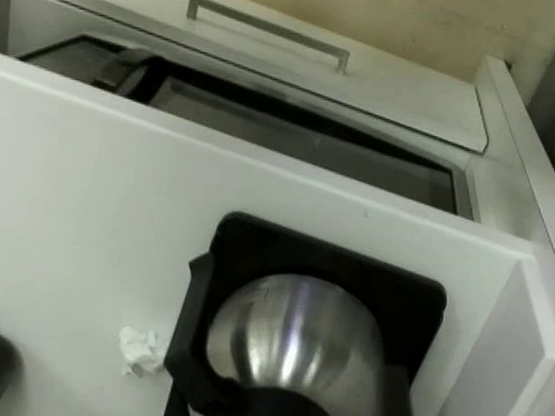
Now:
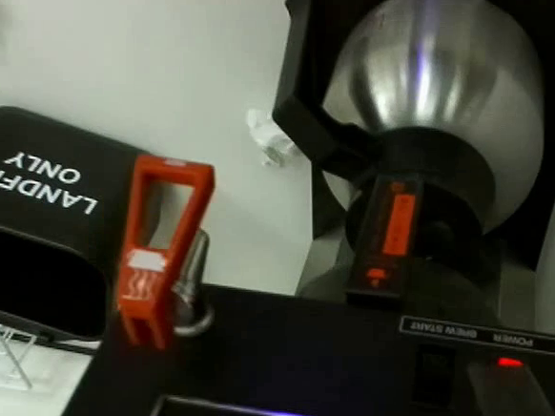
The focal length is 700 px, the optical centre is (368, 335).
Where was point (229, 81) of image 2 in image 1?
[112, 300]
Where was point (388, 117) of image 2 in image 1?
[259, 376]
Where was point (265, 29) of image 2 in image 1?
[159, 268]
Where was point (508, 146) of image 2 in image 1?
[352, 414]
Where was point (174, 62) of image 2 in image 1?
[63, 274]
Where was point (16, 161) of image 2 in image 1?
out of view
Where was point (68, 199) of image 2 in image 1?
out of view
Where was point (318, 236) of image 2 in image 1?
out of view
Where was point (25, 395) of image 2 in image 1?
out of view
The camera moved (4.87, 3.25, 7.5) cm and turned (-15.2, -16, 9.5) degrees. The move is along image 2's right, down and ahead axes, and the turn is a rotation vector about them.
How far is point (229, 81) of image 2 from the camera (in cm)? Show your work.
Match in image 1: (112, 300)
Lens distortion: small
Corrected for the turn = (112, 300) rotated by (15.2, 16, -9.5) degrees = (295, 142)
Parallax in x = 295 - 229 = 66 px
Pixels from centre = 295 - 368 = -73 px
Depth = (focal length · move right - pixels from centre · move ahead) / parallax = (700 · 4.87 - (-73) · 7.5) / 66 = (3409 - (-547.5)) / 66 = 3956.5 / 66 = 59.9 cm
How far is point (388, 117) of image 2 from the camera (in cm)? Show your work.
Match in image 1: (259, 376)
Lens distortion: small
Corrected for the turn = (259, 376) rotated by (15.2, 16, -9.5) degrees = (448, 189)
Parallax in y = 189 - 117 = 72 px
Pixels from centre = 189 - 335 = -146 px
Depth = (focal length · move down - pixels from centre · move ahead) / parallax = (700 · 3.25 - (-146) · 7.5) / 72 = (2275 - (-1095)) / 72 = 3370 / 72 = 46.8 cm
